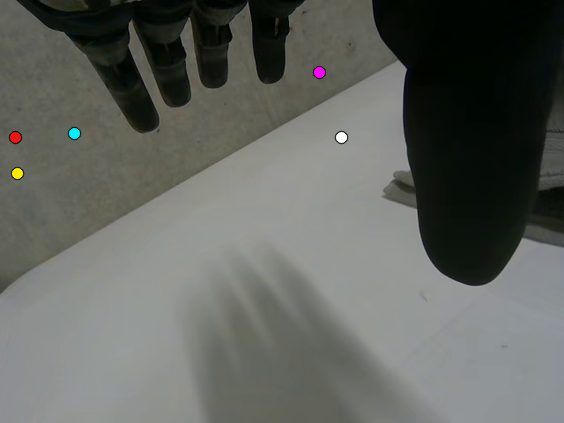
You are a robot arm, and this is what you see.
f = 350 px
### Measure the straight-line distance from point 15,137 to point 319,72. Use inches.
21.2 inches

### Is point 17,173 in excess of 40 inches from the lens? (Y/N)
N

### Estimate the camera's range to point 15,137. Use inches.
20.5 inches

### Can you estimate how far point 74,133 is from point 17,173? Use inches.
4.1 inches

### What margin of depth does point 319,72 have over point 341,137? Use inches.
7.9 inches

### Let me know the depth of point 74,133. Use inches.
21.7 inches

